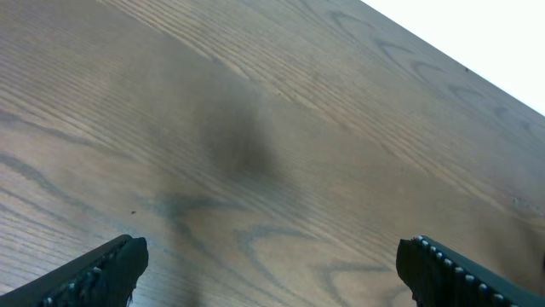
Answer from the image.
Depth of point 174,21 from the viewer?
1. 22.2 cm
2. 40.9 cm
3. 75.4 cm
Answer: 2
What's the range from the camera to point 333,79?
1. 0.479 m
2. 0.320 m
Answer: 1
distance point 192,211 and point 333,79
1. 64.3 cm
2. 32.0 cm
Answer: 2
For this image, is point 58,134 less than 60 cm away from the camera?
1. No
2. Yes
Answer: 2
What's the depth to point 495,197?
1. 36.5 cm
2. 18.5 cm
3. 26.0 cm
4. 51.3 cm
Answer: 4
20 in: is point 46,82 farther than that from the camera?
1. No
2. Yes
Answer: 1
